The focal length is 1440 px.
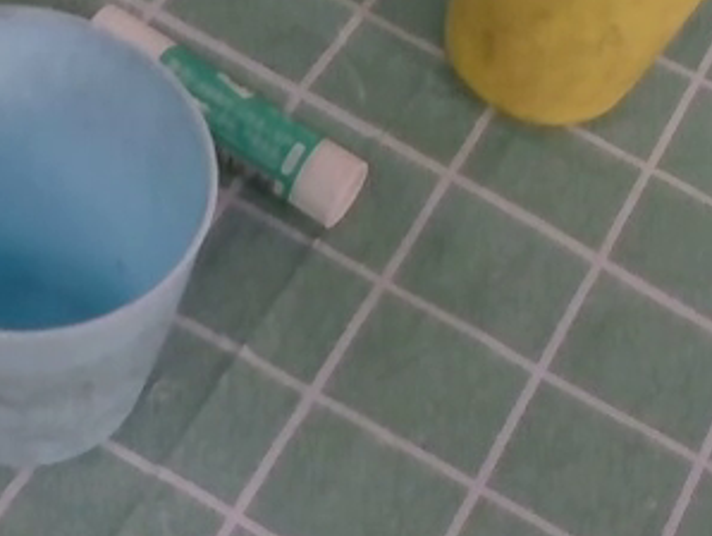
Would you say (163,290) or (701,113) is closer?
(163,290)

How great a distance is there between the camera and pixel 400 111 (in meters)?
0.422

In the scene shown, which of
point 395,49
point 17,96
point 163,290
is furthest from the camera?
point 395,49

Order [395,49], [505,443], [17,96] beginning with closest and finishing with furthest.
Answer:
1. [17,96]
2. [505,443]
3. [395,49]

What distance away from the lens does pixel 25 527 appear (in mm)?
339

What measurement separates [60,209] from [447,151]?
121 millimetres

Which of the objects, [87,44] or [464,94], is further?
[464,94]

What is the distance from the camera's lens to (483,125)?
0.426 meters

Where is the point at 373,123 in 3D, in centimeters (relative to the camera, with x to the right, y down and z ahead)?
(0.5, -4.1, 41.9)

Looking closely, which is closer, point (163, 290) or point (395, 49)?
point (163, 290)

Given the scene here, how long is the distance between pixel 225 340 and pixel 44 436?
0.063 m

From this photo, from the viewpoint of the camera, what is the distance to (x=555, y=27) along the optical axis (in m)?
0.388

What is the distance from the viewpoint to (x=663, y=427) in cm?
38.7

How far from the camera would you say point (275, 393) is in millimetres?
368

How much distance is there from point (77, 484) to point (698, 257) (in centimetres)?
18.8

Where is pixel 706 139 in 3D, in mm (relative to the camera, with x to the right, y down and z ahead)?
(104, -38, 440)

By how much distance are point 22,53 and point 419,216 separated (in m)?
0.132

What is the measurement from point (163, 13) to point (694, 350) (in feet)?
0.586

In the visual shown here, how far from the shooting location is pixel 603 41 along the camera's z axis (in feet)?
1.285

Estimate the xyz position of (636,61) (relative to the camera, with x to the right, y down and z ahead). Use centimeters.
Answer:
(7.7, -5.6, 40.7)

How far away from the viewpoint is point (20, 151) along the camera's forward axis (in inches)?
13.12

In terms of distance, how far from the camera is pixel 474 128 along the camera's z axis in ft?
1.393

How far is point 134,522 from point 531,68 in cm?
16.5
